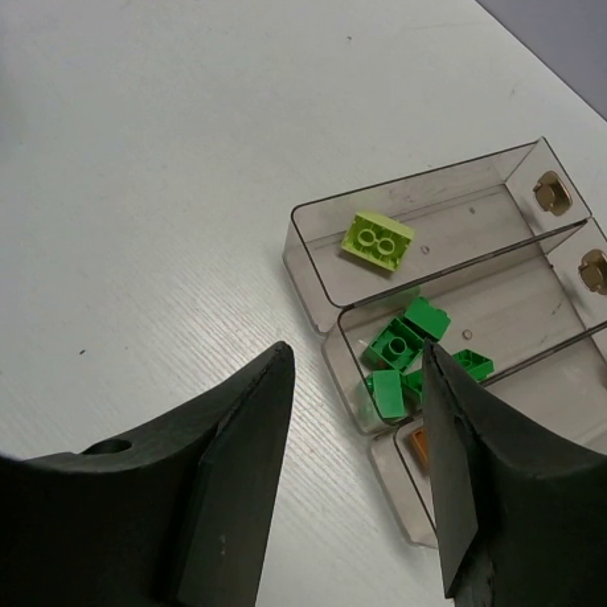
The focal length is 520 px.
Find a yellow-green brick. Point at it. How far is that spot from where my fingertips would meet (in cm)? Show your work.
Where the fingertips would meet: at (356, 355), depth ≈ 14.9 cm
Yellow-green brick: at (378, 241), depth ≈ 39.3 cm
Forward = object depth - fingertip depth = 39.3 - 14.9 = 24.4 cm
Right of the fingertips ≈ 0.6 cm
Down from the fingertips ≈ -5.9 cm
Straight-line distance = √(forward² + right² + down²) = √(24.4² + 0.6² + (-5.9)²) = 25.1 cm
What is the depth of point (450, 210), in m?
0.452
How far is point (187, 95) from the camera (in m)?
0.423
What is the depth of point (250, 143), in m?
0.423
